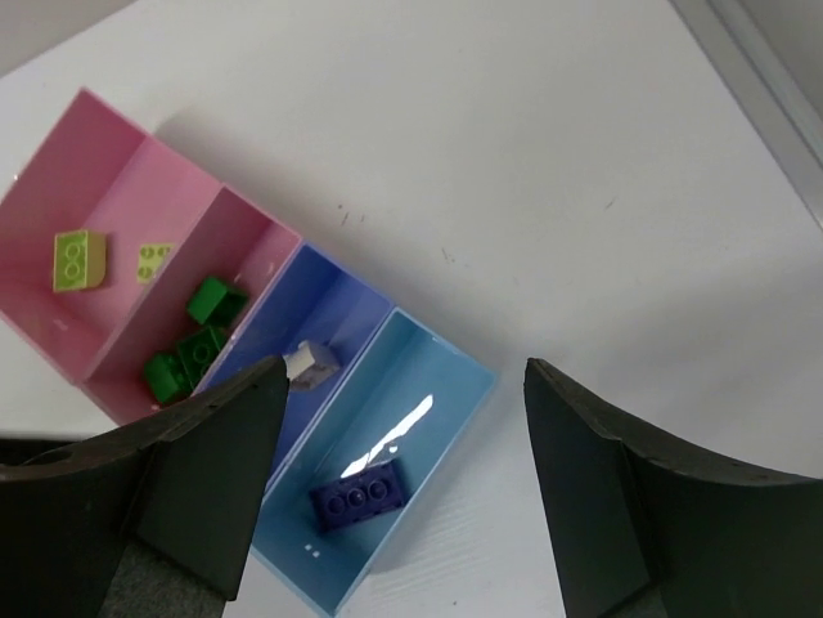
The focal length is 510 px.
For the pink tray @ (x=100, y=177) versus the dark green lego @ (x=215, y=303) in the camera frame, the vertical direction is up.
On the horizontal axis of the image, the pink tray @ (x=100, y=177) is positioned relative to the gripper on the left.
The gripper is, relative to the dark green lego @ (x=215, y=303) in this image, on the right.
